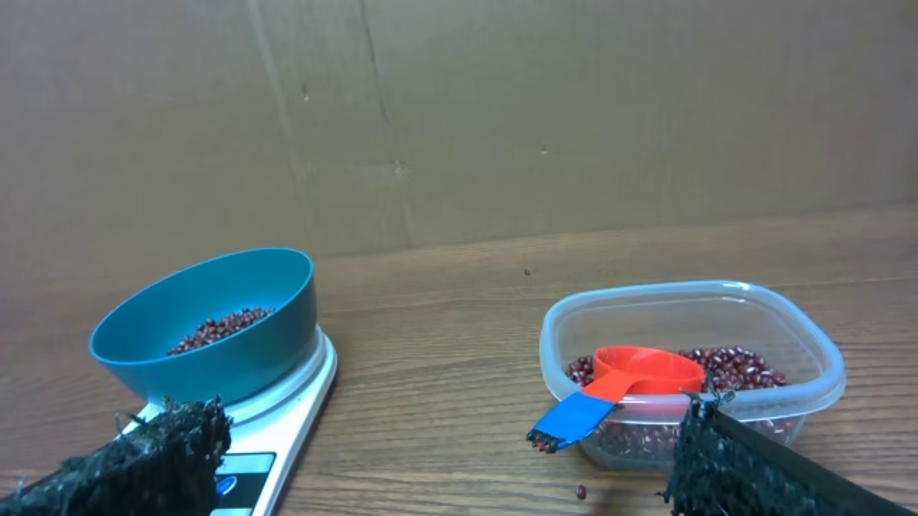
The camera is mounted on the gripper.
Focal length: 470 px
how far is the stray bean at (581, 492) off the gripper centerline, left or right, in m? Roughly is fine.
right 0.07
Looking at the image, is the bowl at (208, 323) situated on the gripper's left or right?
left
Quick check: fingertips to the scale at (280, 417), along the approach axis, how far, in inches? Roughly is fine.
8
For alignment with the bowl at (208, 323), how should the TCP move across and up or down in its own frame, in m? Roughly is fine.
left 0.23; down 0.17
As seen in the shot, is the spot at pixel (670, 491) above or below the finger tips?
below
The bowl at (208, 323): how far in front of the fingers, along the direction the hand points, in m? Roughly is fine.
0.29
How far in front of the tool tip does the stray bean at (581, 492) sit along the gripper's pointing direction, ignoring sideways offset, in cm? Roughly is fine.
12
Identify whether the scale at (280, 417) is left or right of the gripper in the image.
left
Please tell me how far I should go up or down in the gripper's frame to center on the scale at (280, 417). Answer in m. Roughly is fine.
down 0.18
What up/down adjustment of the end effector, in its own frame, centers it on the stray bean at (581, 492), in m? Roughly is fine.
down 0.17
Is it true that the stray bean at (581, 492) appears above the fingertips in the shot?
no
